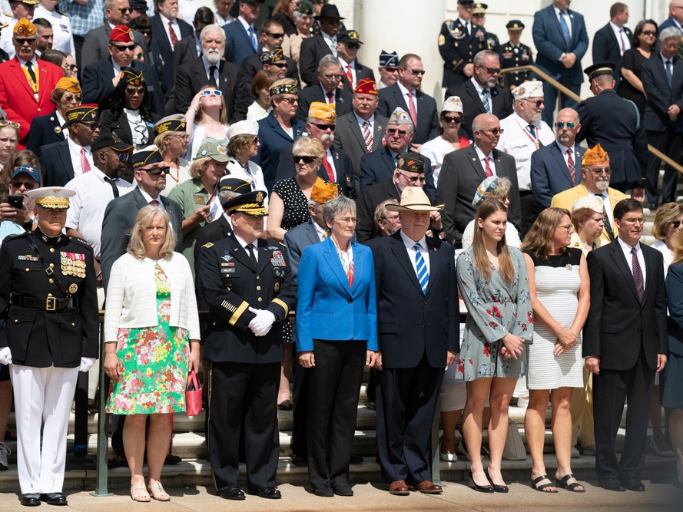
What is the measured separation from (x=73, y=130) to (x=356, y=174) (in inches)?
113

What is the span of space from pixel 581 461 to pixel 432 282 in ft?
6.83

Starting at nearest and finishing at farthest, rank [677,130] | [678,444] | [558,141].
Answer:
1. [678,444]
2. [558,141]
3. [677,130]

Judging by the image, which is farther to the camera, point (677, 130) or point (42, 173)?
point (677, 130)

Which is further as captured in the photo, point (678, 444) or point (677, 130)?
point (677, 130)

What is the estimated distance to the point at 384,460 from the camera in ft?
27.8

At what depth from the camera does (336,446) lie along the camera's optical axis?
8.33 meters

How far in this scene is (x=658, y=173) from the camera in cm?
1508

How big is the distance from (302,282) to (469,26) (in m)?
8.06

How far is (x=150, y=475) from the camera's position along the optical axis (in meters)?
7.91

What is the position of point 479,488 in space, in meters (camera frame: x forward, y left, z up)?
(8.63, -1.01, -1.71)

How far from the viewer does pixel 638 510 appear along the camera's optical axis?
3.34 metres

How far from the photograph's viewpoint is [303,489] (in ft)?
27.6

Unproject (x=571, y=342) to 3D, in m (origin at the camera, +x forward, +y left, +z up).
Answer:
(8.83, -1.73, -0.65)

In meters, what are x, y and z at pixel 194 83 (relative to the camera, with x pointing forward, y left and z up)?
(12.07, 1.51, 1.78)

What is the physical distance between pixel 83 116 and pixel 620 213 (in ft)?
14.6

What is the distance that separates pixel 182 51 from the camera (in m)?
12.5

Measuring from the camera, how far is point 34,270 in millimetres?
7667

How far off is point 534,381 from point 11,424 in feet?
12.7

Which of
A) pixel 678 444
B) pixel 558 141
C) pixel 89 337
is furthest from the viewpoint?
pixel 558 141

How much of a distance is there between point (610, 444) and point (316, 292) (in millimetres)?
2606

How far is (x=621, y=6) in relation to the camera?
16032 mm

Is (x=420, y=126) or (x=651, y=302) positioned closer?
(x=651, y=302)
